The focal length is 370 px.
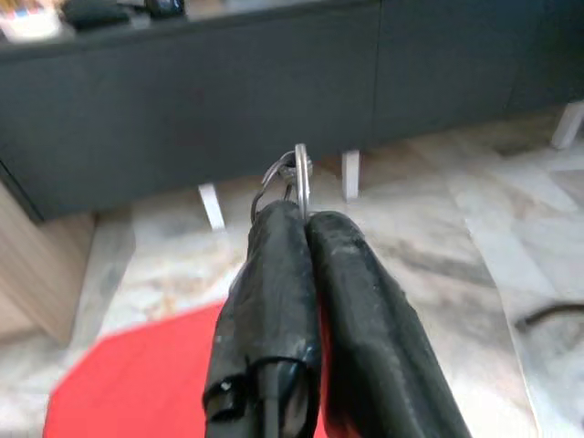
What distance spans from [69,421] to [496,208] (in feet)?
3.500

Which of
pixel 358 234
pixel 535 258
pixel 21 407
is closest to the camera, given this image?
pixel 358 234

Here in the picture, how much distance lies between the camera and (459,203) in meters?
1.050

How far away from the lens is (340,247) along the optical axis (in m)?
0.070

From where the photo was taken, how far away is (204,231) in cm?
106.6

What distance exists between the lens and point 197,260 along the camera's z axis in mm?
977

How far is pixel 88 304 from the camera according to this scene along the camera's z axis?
899mm

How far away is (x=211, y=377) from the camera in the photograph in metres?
0.062

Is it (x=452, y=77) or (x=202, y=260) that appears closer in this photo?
(x=452, y=77)

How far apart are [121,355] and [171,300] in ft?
2.055

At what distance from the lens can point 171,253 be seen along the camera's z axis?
1007mm

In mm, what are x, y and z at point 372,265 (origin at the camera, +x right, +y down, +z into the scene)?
(15, 10, 66)

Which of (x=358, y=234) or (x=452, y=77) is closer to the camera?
(x=358, y=234)

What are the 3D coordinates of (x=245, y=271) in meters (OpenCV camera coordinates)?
(-0.008, 0.011, 0.065)

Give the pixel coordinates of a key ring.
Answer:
(297,179)

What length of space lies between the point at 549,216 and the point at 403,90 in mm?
543

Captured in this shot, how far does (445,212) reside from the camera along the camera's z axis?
1029mm

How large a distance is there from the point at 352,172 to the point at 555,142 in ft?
2.395
